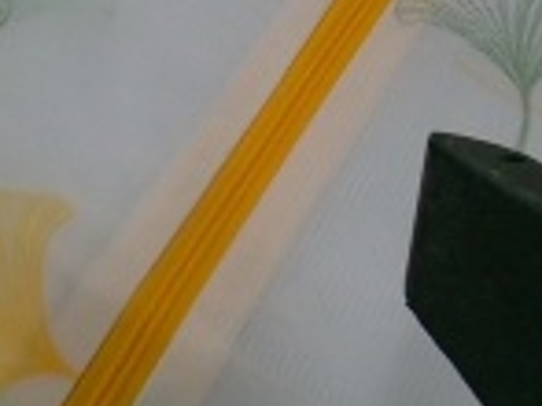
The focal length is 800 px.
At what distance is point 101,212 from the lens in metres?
0.152

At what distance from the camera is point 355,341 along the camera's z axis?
0.151 m

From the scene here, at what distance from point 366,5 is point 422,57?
1.8cm

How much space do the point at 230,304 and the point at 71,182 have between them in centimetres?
3.9

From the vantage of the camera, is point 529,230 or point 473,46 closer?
point 529,230

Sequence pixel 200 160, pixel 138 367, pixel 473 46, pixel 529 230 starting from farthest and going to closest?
pixel 473 46 → pixel 200 160 → pixel 138 367 → pixel 529 230

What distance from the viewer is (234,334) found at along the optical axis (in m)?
0.146

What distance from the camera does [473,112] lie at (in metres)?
0.180

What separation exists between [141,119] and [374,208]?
1.96 inches

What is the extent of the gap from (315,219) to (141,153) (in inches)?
1.44

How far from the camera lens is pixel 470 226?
103 millimetres

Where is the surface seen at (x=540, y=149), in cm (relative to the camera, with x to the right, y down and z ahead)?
(5.4, -1.1, 17.9)

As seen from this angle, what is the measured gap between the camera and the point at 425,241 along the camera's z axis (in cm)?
11.1

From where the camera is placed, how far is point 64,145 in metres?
0.157

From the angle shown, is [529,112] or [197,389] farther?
[529,112]

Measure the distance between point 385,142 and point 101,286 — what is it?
0.218 feet

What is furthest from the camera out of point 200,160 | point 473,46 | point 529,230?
point 473,46

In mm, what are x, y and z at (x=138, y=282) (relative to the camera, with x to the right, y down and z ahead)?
(-25, 15, 147)

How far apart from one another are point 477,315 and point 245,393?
2.09 inches

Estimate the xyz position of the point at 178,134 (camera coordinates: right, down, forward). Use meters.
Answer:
(-0.019, -0.014, 0.163)

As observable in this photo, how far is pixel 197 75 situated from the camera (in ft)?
0.560

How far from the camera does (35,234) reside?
14.7 cm
